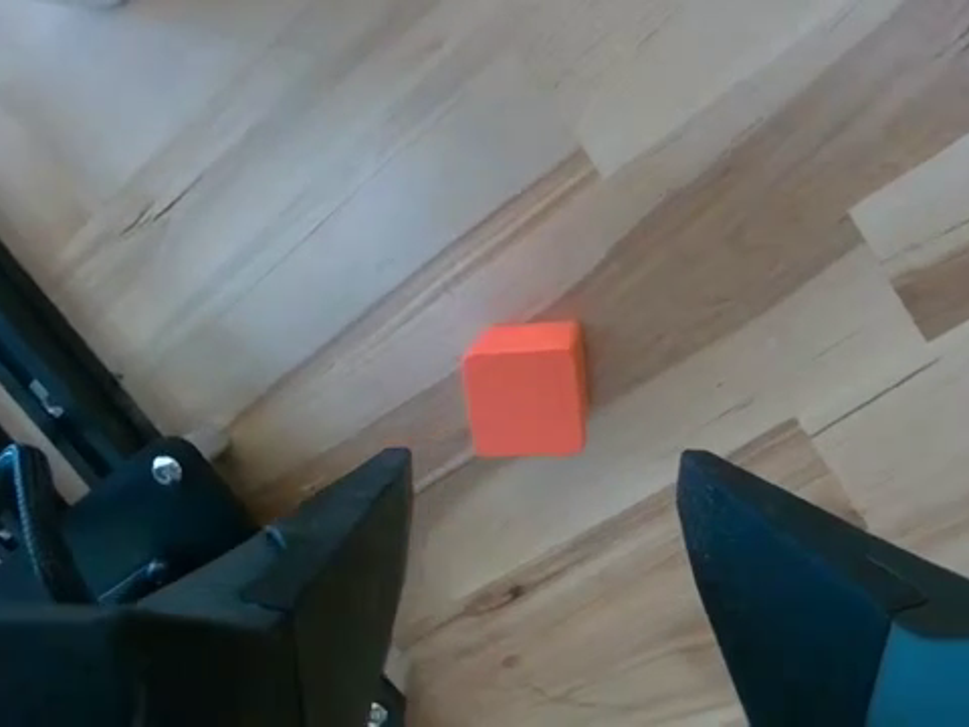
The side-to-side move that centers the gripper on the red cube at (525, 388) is 3 millimeters left.
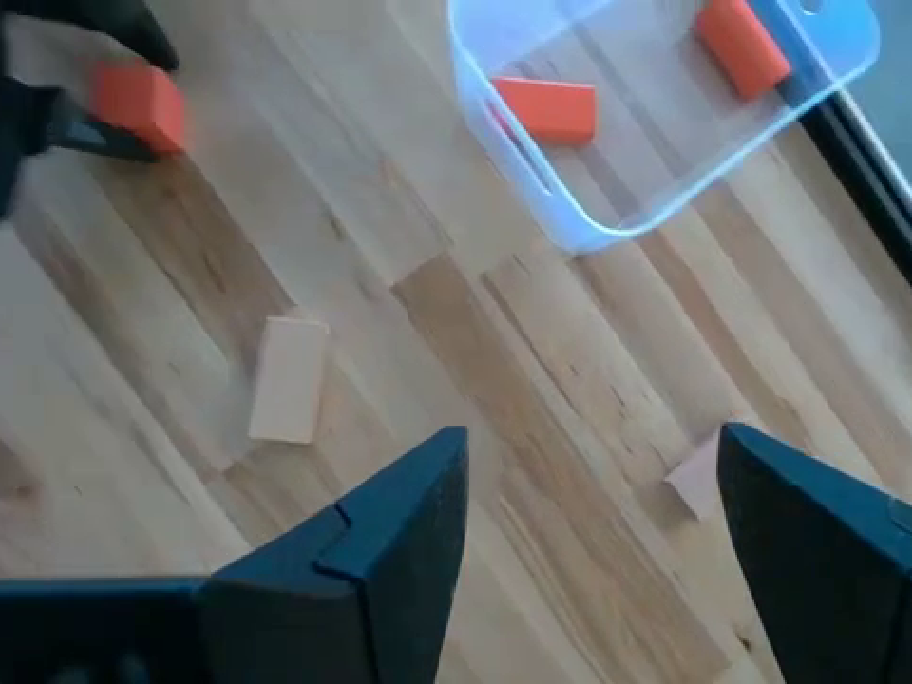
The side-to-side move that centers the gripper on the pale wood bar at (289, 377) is 139 millimeters left.
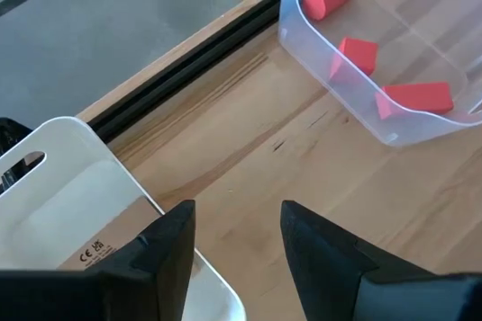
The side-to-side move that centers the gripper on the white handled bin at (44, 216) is 169 millimeters left.
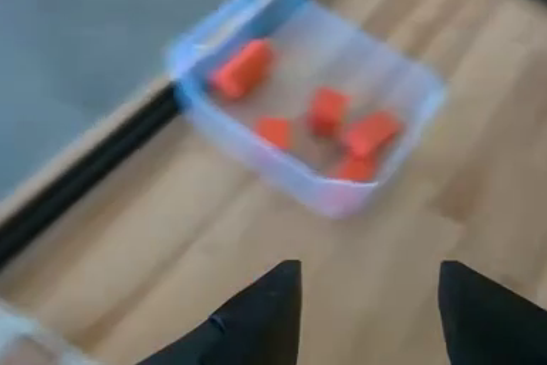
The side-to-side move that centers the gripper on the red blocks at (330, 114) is 16 millimeters left.
